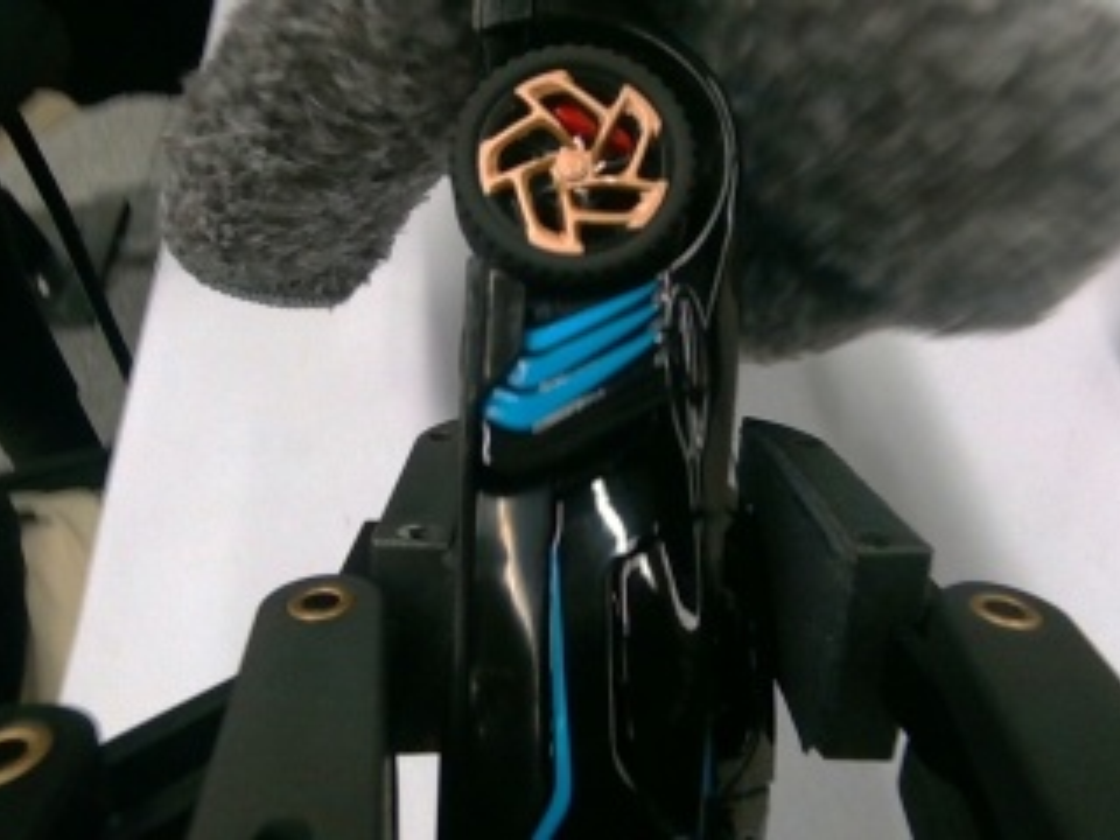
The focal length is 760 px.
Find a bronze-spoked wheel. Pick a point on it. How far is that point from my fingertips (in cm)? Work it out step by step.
Where the fingertips would meet: at (598, 464), depth ≈ 11.2 cm
Bronze-spoked wheel: at (572, 166), depth ≈ 7.4 cm
Ahead = object depth − fingertip depth = 7.4 − 11.2 = -3.8 cm
Right of the fingertips ≈ -0.6 cm
Down from the fingertips ≈ -3.1 cm
Distance = √(ahead² + right² + down²) = √((-3.8)² + (-0.6)² + (-3.1)²) = 4.9 cm
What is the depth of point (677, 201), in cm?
7.2
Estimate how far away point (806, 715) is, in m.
0.074
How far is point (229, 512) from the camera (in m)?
0.200
